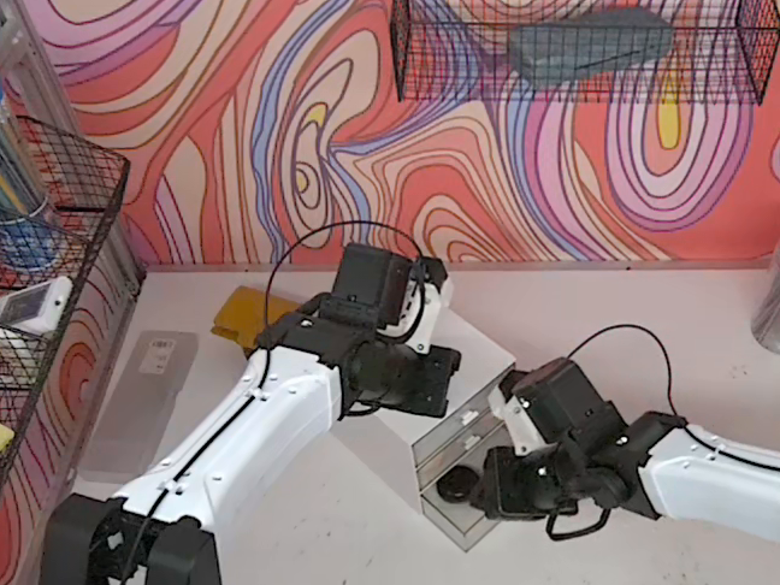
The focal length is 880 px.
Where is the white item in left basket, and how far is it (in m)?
(39, 308), 0.743 m
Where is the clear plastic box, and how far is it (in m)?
(161, 360), 1.090 m
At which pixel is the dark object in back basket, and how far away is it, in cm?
(616, 33), 89.2 cm
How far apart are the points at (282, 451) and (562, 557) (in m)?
0.46
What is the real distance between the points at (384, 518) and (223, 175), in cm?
50.4
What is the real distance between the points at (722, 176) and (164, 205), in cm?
74.3
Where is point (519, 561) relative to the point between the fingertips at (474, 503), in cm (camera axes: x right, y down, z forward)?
4.7, 6.9, 3.4
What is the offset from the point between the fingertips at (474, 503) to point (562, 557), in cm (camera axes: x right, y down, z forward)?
9.4, 6.4, 3.0
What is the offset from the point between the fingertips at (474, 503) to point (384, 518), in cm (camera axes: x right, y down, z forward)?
-10.3, 2.6, 5.9
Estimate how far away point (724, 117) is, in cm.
109.6
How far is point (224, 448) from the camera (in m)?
0.54
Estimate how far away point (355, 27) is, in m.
1.00
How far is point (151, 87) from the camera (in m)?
1.05
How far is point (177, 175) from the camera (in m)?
1.15
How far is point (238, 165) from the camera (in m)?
1.13
